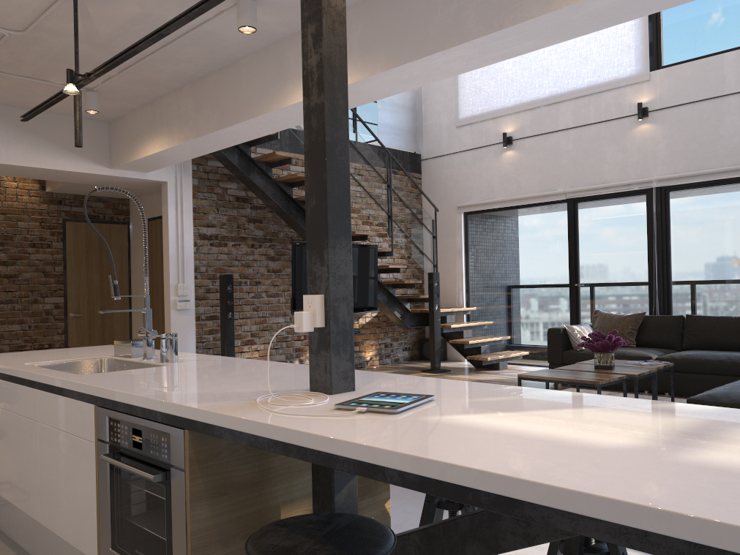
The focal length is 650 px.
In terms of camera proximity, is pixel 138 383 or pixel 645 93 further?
pixel 645 93

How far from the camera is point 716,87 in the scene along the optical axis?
659 cm

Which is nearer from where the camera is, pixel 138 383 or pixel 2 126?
pixel 138 383

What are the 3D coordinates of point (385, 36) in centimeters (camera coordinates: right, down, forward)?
(8, -133, 361)

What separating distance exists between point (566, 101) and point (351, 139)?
2693 millimetres

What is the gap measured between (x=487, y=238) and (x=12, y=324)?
5791 millimetres

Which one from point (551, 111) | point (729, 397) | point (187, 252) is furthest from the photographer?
point (551, 111)

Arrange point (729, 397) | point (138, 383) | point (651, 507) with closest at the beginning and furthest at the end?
point (651, 507)
point (138, 383)
point (729, 397)

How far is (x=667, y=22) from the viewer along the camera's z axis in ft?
22.9

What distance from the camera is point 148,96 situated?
5.43m

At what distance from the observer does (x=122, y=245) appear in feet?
26.3

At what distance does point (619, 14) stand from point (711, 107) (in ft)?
14.5

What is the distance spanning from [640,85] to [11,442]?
685 cm

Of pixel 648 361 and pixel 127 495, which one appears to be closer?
pixel 127 495

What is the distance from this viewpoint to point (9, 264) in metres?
7.14

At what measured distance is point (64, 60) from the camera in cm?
455

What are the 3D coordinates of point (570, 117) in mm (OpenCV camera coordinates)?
(2379, -1901, 7727)

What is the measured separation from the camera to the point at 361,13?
3744 mm

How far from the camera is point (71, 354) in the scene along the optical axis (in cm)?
346

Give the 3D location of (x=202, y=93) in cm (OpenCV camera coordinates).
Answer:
(-128, -141, 499)

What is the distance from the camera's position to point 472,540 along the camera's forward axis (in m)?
1.54

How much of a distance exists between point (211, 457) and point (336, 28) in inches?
51.6

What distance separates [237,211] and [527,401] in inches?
231
